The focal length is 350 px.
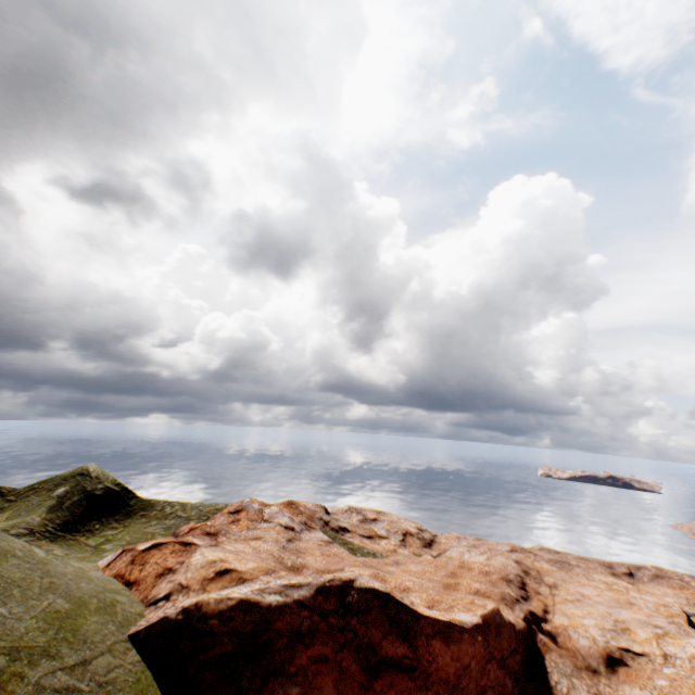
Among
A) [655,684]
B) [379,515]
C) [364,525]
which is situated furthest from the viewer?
[379,515]

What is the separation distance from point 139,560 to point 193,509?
1329cm

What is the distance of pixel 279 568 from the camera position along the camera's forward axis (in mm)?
20578

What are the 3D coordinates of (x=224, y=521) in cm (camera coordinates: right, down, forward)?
(-969, 1371, 2733)

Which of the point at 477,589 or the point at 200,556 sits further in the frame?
the point at 477,589

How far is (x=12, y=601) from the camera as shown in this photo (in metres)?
11.3

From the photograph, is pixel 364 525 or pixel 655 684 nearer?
pixel 655 684

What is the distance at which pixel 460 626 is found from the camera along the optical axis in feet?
57.8

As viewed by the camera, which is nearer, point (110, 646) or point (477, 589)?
point (110, 646)

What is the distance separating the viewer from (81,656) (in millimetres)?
11297

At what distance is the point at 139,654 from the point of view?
13.0 meters

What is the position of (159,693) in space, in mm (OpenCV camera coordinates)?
(-6591, 12099, 12156)

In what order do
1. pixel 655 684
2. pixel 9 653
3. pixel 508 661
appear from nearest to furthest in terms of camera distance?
1. pixel 9 653
2. pixel 508 661
3. pixel 655 684

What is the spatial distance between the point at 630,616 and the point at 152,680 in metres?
38.0

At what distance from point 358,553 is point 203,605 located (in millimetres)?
20494

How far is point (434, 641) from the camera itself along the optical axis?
16.9 meters

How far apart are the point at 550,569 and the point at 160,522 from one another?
3894cm

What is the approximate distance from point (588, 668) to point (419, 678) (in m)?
17.3

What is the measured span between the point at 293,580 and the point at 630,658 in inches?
1067

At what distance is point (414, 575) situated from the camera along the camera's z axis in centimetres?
2961

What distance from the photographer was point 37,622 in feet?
36.8

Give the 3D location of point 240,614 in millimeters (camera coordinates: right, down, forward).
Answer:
(-4514, 11250, 14664)

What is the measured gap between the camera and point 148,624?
45.0ft
